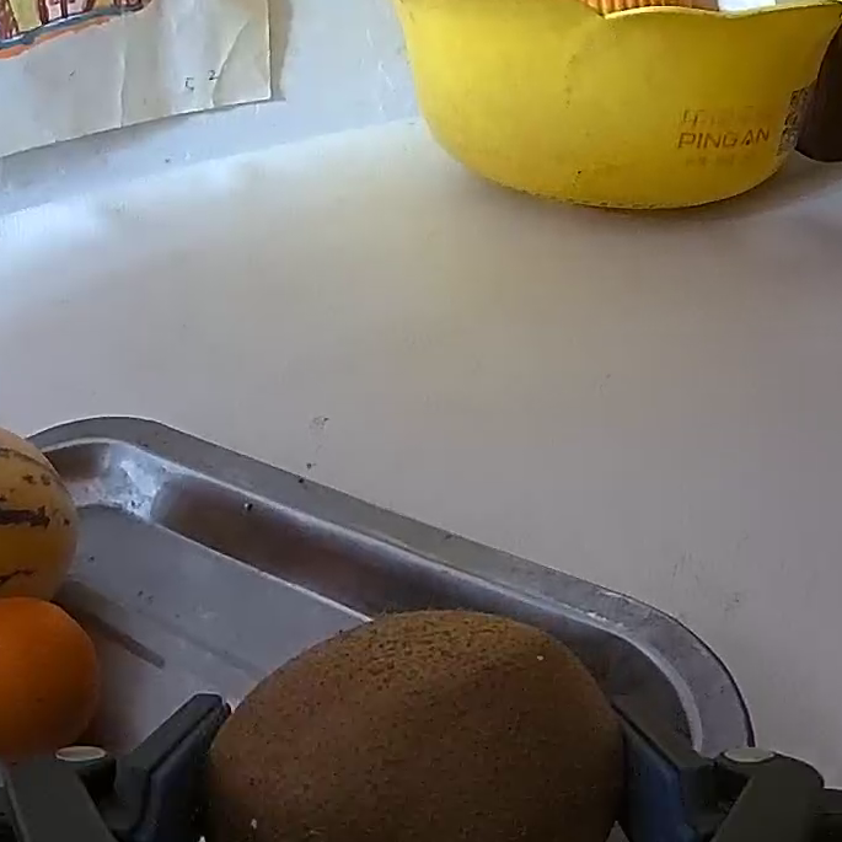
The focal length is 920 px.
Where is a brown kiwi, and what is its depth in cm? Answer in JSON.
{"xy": [407, 792], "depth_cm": 10.1}
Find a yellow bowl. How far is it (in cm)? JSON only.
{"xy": [551, 97], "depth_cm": 30.3}
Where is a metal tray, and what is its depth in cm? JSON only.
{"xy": [216, 564], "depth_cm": 21.2}
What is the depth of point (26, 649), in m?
0.162
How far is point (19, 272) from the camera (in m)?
0.348
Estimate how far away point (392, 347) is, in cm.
28.4
